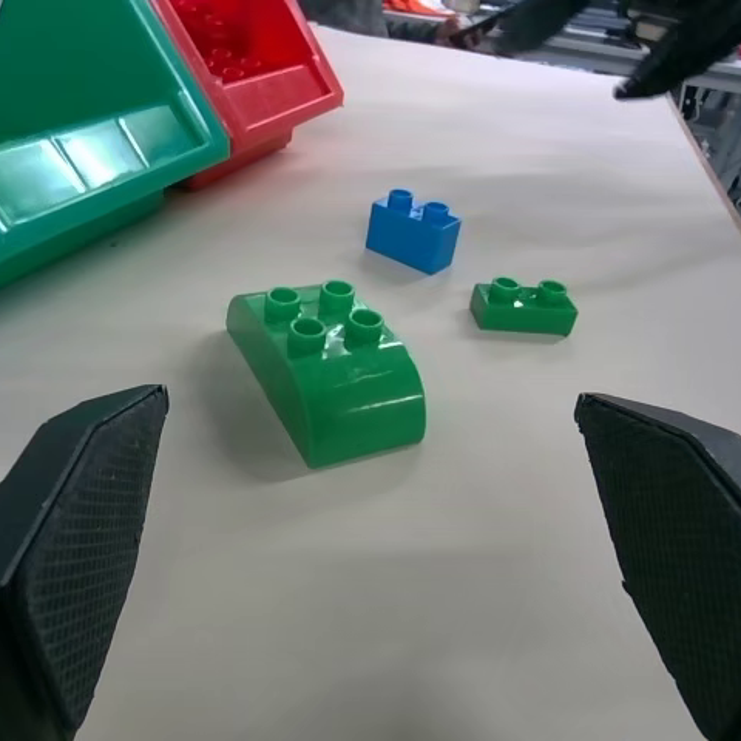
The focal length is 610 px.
Operator: width check, the blue block at (x=412, y=232) vs 11 mm: is it wider
Answer in JSON.
Robot: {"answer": true}
Operator: Give me the depth of the green block at (x=337, y=374). I need it in mm. Answer in JSON.
Robot: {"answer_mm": 146}
Operator: Please tell me how long the blue block at (x=412, y=232) is. I need it in mm. Answer in JSON.
Robot: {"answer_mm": 35}
Operator: Is the breadth of the green block at (x=337, y=374) smaller than 15 mm? Answer in JSON.
Robot: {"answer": false}
